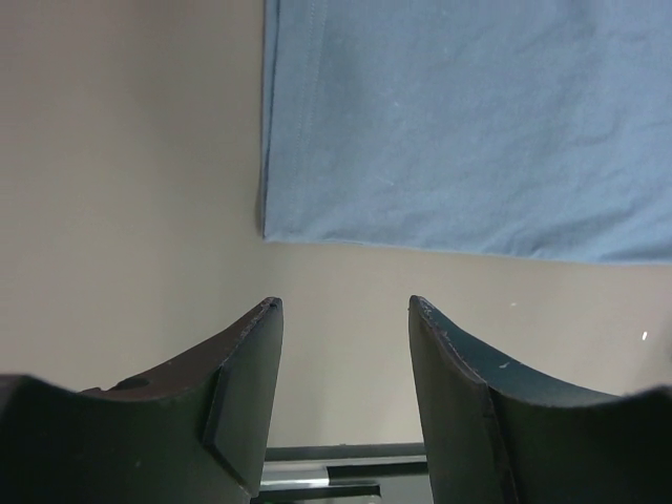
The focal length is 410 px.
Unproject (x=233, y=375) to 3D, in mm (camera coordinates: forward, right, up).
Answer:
(86, -23, -26)

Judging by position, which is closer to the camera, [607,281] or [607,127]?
[607,127]

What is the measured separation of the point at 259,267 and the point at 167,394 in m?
0.196

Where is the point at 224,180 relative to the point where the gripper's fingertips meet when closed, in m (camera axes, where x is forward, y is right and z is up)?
(0.081, -0.067, 0.060)

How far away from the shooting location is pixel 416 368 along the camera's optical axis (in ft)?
0.428

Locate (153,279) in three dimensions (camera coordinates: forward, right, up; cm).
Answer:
(24.8, -11.4, -1.7)

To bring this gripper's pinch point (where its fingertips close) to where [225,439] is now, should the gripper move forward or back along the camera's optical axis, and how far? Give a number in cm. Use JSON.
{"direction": "back", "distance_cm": 6.8}

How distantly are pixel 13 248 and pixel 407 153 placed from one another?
0.752ft

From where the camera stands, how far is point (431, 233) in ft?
0.871

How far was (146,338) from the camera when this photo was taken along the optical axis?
0.264m

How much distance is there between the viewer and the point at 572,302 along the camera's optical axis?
0.318 metres

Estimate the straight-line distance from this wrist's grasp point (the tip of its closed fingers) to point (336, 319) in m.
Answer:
0.138

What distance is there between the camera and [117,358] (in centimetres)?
26.7

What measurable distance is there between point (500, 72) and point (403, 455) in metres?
0.310

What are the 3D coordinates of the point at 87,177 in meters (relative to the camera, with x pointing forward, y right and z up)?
(0.217, -0.136, 0.040)

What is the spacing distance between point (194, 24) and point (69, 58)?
0.201 feet

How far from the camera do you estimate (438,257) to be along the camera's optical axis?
0.912 ft

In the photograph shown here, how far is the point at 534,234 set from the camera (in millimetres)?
278

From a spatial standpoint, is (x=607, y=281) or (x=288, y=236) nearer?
(x=288, y=236)

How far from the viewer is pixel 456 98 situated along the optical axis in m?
0.232

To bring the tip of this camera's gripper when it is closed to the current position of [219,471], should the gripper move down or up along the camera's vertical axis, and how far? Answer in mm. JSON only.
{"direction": "down", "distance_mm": 23}

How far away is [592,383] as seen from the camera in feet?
1.195

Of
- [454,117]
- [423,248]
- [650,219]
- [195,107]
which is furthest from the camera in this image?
[650,219]

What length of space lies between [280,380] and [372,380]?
0.070 metres

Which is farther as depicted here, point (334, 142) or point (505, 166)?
point (505, 166)

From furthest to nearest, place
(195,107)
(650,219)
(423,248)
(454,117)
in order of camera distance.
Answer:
(650,219) → (423,248) → (454,117) → (195,107)

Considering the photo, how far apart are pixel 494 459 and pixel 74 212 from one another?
241mm
